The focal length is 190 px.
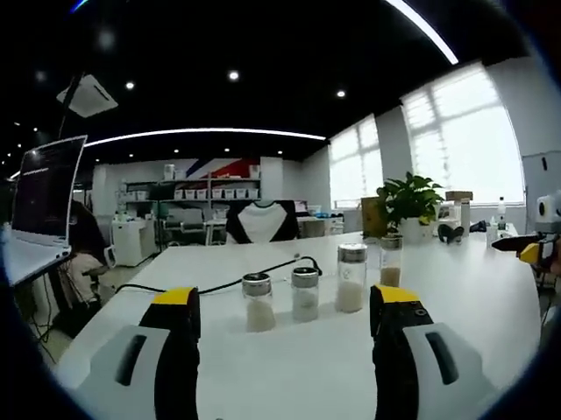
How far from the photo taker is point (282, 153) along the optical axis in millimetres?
5485

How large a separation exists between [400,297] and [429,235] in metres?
0.93

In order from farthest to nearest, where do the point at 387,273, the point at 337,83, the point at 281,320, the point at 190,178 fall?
the point at 190,178, the point at 337,83, the point at 387,273, the point at 281,320

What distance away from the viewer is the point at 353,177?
142.13 inches

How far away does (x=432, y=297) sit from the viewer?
259 millimetres

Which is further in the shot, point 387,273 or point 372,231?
point 372,231

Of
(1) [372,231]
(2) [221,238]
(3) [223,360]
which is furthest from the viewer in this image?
(2) [221,238]

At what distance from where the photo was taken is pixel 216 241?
3.66 meters

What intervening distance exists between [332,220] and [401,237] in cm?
290.9

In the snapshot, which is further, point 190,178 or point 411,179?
point 190,178

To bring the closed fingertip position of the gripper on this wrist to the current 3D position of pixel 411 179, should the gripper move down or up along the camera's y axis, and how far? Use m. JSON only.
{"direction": "up", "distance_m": 0.203}

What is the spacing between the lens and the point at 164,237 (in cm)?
366.9

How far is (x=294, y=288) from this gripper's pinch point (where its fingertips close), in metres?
0.17

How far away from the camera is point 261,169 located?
523.4 cm

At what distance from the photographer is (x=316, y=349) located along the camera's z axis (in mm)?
194

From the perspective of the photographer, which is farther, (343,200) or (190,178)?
(190,178)

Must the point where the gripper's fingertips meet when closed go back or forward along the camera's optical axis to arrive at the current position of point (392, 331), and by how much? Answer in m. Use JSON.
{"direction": "back", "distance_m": 0.069}

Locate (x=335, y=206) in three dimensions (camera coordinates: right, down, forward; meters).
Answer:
(1.151, -0.052, 4.252)

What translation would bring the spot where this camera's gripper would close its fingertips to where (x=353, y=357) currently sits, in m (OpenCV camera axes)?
(0.088, 0.140, 0.041)

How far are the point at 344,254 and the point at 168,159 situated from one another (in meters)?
5.61

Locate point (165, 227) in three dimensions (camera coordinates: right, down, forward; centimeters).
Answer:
(-289.0, 46.9, 369.2)

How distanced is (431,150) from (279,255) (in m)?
2.51

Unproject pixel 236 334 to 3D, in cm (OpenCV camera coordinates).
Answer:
(-7.7, 19.4, 22.6)

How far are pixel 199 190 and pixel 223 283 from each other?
4.73 m

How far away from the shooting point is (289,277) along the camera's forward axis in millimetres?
483

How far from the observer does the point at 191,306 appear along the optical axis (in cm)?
8.6

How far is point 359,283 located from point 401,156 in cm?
281.5
